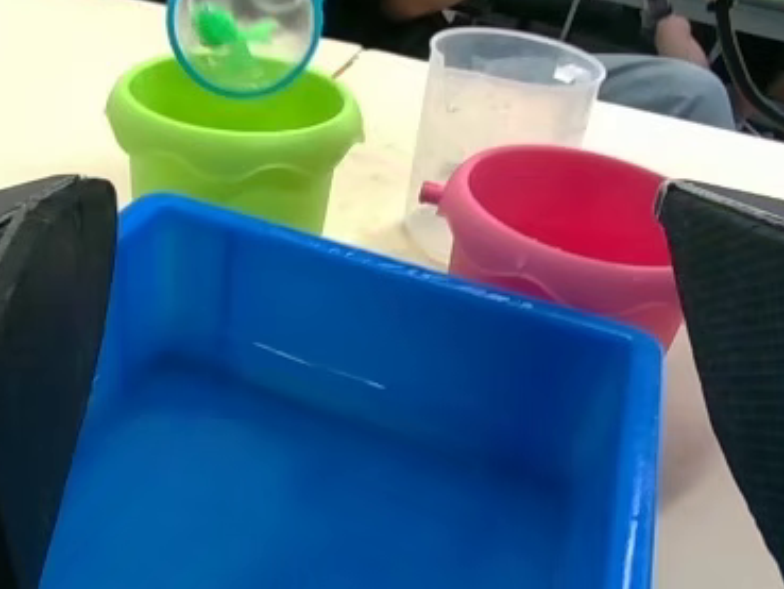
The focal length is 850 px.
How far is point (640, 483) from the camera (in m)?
0.230
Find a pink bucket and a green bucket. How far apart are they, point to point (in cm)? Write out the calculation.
Pink bucket: pixel (549, 222), depth ~ 40.0 cm
Green bucket: pixel (262, 154), depth ~ 35.9 cm
Gap across the image ~ 13.5 cm
Depth gap = 40.0 - 35.9 = 4.1 cm
Straight-line distance = sqrt(gap across the image**2 + depth gap**2) = sqrt(13.5**2 + 4.1**2) = 14.1 cm
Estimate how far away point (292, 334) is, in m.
0.323
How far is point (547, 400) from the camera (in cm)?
29.6
